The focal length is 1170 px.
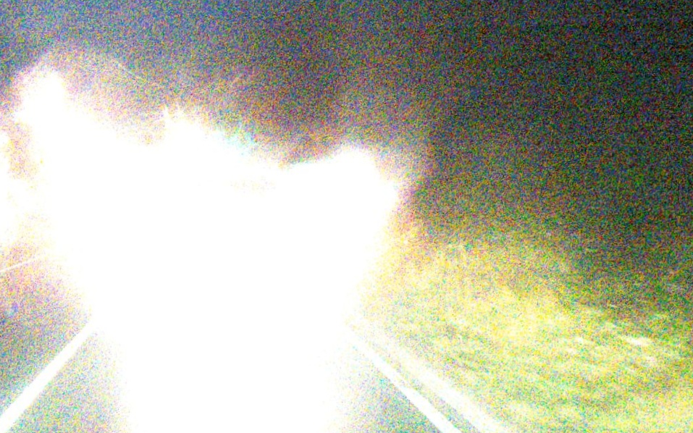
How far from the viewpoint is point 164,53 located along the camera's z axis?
11135 millimetres

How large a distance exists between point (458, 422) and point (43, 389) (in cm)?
330

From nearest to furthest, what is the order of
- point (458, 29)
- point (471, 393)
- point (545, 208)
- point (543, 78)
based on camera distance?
point (471, 393) < point (545, 208) < point (543, 78) < point (458, 29)

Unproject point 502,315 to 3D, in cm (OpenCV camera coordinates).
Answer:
(158, 96, 1220)

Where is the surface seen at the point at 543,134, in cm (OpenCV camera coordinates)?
(329, -132, 2003)

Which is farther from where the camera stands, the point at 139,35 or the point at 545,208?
the point at 545,208

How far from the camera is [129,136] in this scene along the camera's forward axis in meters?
11.1

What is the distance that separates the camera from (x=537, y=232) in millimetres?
18562

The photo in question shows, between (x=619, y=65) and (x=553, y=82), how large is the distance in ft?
7.70

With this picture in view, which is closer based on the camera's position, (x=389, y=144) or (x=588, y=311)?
(x=588, y=311)

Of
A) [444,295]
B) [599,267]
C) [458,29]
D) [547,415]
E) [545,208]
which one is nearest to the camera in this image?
[547,415]

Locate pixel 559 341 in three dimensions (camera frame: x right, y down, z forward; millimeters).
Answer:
(1865, 1051, 10582)

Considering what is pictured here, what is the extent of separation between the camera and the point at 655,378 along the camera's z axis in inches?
339

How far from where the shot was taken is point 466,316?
13.0 meters

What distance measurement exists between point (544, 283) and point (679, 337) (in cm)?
595

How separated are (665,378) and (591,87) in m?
11.4

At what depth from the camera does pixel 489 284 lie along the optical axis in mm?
14871

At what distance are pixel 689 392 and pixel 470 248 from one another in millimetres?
11868

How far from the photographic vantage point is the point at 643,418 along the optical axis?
732 cm

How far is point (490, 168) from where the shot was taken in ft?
68.9

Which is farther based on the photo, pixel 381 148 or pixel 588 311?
pixel 381 148

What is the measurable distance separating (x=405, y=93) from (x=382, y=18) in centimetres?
273

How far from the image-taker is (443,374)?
9720mm
